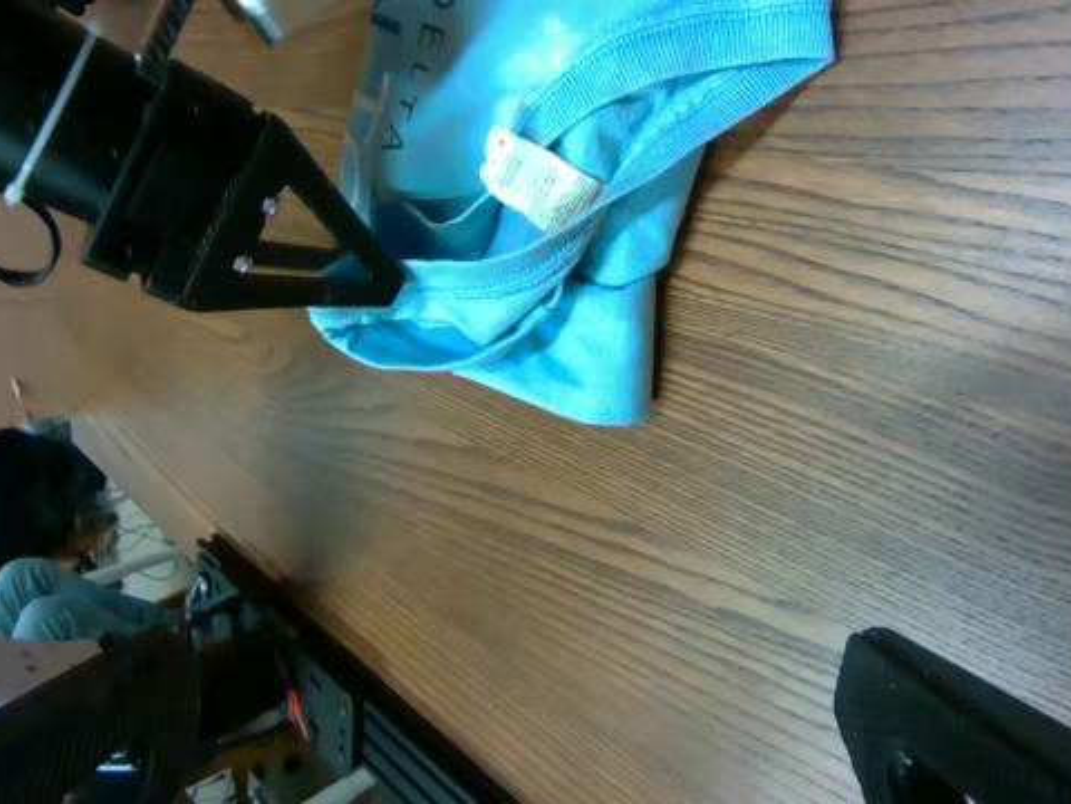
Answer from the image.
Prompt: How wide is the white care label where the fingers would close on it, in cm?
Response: Looks like 2.5 centimeters.

